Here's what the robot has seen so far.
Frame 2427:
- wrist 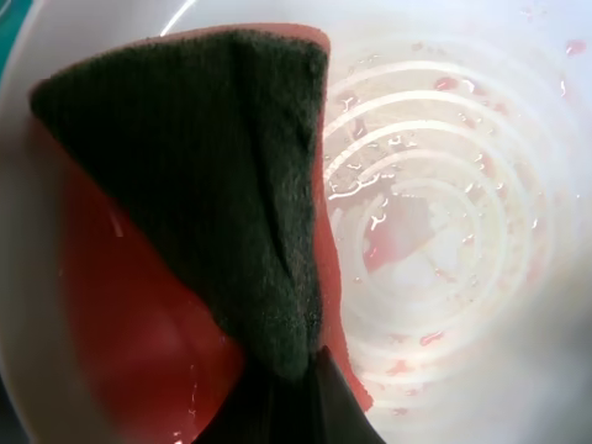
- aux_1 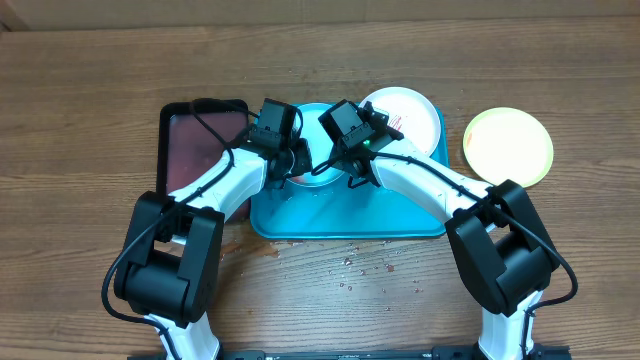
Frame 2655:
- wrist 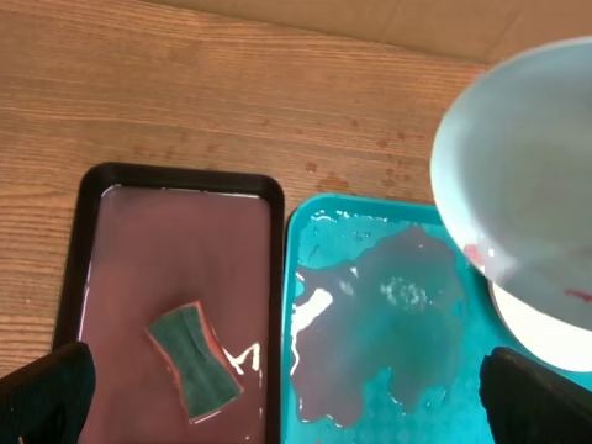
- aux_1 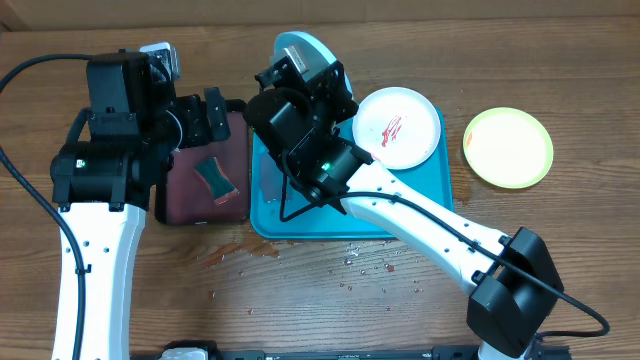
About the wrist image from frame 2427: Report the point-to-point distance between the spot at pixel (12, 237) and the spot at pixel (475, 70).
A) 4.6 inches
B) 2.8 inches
A
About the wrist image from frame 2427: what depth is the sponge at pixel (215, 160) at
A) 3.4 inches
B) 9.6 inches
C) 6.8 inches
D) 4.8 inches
A
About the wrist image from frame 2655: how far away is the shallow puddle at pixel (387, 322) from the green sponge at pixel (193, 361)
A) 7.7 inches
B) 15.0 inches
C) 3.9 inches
A
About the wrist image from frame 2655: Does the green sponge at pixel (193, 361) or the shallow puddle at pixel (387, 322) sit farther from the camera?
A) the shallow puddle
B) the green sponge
A
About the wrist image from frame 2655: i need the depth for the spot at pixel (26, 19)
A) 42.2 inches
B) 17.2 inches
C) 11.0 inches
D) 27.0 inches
B
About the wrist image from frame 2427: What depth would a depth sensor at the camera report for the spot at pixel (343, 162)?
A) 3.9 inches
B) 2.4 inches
A
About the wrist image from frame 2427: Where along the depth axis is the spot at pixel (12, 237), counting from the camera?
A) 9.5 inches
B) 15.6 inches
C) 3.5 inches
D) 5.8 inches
C
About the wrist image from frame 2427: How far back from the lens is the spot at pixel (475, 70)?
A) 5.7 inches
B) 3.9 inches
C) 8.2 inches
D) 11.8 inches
B
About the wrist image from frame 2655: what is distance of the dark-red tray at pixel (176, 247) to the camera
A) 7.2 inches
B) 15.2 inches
B
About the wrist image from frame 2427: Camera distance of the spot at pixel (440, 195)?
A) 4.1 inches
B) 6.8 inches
A
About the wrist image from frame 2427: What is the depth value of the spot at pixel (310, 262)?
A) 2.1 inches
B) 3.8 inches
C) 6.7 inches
B
